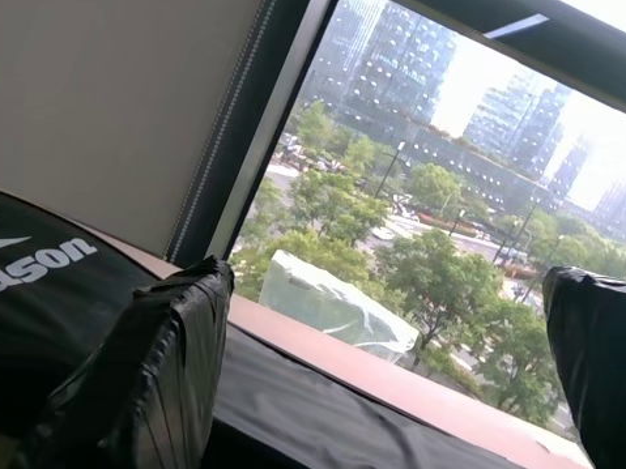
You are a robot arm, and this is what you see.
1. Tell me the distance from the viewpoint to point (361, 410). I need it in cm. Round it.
35 centimetres
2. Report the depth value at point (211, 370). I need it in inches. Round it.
3 inches
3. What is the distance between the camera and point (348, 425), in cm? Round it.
33 centimetres
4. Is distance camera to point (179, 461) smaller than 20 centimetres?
Yes
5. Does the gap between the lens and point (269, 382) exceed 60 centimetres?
No
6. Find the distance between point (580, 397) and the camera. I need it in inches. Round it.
3 inches
